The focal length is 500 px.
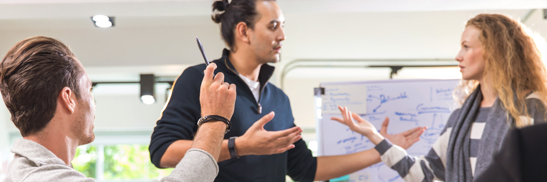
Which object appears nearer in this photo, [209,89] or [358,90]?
[209,89]

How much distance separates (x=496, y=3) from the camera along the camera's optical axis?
9.55 feet

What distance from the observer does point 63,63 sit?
1.19m

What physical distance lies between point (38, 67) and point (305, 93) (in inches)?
210

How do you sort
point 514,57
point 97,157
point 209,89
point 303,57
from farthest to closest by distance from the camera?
point 97,157 > point 303,57 > point 514,57 > point 209,89

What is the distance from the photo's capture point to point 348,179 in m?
2.83

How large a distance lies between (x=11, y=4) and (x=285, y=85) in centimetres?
394

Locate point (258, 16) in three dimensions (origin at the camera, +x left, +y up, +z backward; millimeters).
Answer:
(66, 323, -2167)

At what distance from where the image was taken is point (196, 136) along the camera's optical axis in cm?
120

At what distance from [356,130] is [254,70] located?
609 mm

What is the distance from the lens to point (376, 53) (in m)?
5.37

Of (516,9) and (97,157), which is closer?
(516,9)

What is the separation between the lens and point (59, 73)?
46.2 inches

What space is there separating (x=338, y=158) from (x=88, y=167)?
5.62 meters

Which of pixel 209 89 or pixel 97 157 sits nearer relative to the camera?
pixel 209 89

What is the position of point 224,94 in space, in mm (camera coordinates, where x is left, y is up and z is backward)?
(120, -8, -1214)

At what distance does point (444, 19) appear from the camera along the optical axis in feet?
14.2

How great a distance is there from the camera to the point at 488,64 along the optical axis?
1963 mm

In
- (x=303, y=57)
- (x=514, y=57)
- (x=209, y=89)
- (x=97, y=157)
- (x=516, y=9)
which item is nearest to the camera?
(x=209, y=89)

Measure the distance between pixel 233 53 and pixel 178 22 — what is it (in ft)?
6.78

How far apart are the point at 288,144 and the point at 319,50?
11.8 ft

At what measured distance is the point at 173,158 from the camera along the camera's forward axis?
1.68 m

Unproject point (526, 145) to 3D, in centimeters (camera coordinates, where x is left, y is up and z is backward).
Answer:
(-29, -6, -57)
